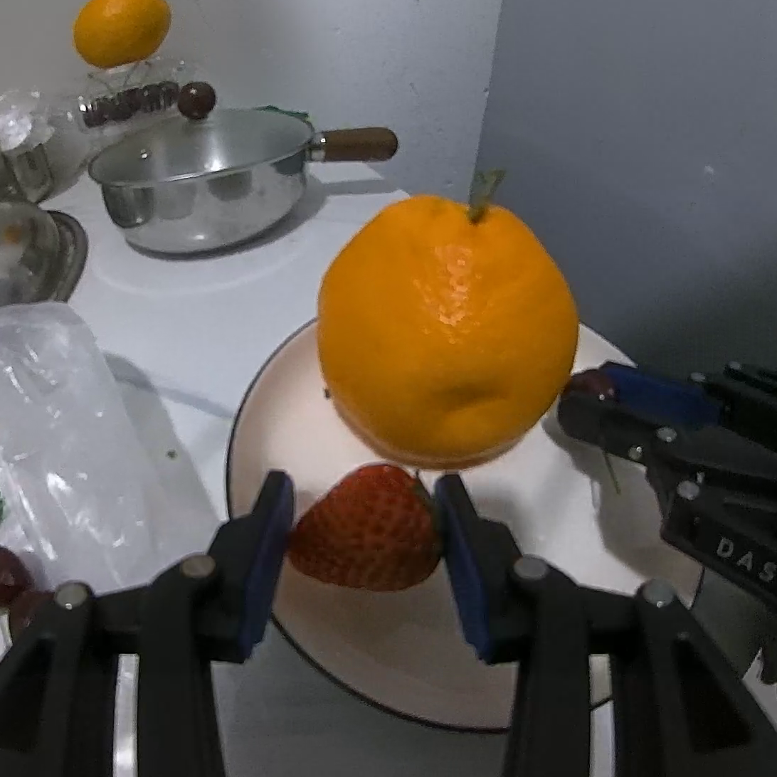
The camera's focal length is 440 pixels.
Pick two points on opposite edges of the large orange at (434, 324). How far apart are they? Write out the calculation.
Real span ≈ 8.6 cm
Endpoints: (348, 241), (537, 423)
Span in the image = sqrt((537 - 348)^2 + (423 - 241)^2) = 262 px
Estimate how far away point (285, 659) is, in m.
0.122
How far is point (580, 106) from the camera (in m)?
0.313
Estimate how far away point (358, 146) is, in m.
0.300
